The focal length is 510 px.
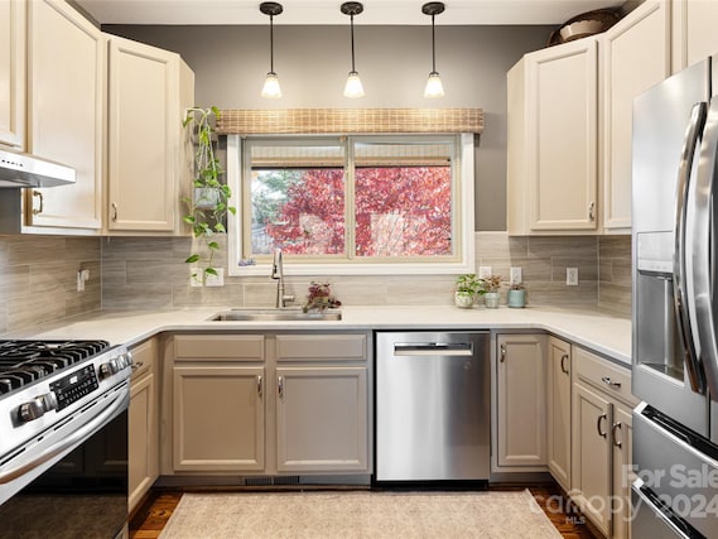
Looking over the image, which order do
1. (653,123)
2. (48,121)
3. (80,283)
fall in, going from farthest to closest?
1. (80,283)
2. (48,121)
3. (653,123)

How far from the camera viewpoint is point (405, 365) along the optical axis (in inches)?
99.7

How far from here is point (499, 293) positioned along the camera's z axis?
3.12m

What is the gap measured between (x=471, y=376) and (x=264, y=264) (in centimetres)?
145

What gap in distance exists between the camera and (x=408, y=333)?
2.54 metres

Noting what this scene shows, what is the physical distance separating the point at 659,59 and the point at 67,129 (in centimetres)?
252

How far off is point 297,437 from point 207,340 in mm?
666

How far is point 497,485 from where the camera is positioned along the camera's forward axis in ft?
8.69

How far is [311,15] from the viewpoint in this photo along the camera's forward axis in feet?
9.84

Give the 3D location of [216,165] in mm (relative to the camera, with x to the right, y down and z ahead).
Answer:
(-837, -607, 2955)

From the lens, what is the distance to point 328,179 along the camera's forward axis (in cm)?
325

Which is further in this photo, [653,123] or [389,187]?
[389,187]

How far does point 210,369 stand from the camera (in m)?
2.53

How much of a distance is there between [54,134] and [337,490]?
6.93 feet

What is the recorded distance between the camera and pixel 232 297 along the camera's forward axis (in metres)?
3.13

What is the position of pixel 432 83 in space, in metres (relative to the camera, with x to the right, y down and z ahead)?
(0.41, -1.05, 2.88)

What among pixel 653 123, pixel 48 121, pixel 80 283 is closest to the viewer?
pixel 653 123

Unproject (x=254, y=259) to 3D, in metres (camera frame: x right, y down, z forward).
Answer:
(-0.67, -0.06, 3.21)

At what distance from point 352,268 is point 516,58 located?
5.39 ft

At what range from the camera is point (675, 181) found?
1.26m

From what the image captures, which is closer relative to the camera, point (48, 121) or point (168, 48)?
point (48, 121)

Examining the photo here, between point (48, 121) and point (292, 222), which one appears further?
point (292, 222)

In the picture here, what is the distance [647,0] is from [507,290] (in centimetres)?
163
